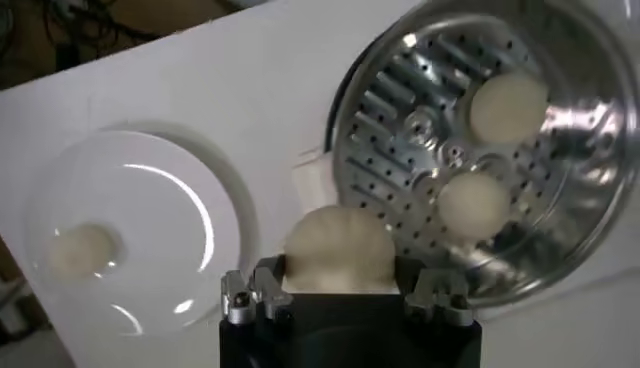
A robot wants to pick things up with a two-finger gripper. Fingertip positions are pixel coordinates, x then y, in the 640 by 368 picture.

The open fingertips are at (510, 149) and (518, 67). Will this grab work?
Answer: Yes

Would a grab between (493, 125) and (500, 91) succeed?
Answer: No

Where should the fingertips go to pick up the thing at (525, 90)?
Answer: [[502, 151], [503, 65]]

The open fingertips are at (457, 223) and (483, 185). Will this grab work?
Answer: No

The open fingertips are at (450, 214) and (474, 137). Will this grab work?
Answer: No

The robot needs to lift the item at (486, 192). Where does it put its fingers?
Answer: [[450, 239], [490, 168]]

